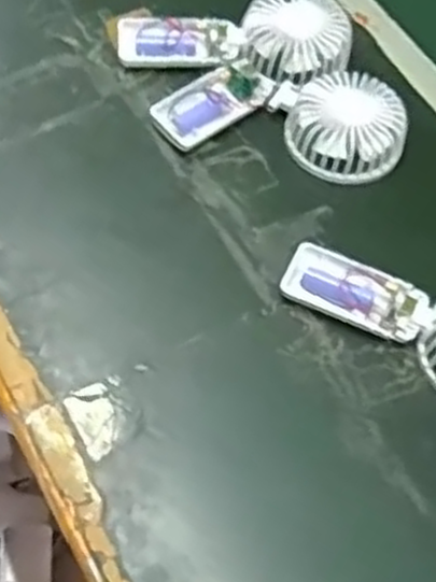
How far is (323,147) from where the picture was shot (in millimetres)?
618

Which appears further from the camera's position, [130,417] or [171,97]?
[171,97]

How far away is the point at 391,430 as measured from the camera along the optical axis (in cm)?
52.7

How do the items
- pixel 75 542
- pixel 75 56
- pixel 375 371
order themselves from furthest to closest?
pixel 75 56 > pixel 375 371 > pixel 75 542

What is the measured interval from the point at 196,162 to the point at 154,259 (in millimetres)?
91

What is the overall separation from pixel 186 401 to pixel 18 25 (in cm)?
36.6

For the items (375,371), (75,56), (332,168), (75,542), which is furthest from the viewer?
(75,56)

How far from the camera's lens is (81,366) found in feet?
1.758

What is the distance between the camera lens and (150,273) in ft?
1.891

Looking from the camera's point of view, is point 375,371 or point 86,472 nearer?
point 86,472

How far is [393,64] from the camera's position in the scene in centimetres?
69.6

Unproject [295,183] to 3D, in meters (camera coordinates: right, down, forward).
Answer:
(0.057, -0.079, 0.622)

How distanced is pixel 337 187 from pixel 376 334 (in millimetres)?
126

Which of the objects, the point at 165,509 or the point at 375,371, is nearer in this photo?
the point at 165,509

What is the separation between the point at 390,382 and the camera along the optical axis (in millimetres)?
538

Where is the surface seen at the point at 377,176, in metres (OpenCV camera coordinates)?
(0.118, -0.083, 0.625)

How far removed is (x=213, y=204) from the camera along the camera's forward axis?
2.004 ft

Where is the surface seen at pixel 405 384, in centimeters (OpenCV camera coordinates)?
(12.2, 6.2, 53.7)

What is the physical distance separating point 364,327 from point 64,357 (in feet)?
0.664

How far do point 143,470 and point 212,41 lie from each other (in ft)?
1.188

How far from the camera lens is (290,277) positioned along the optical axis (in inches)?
22.29

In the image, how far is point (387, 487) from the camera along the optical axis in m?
0.510

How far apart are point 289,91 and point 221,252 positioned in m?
0.150
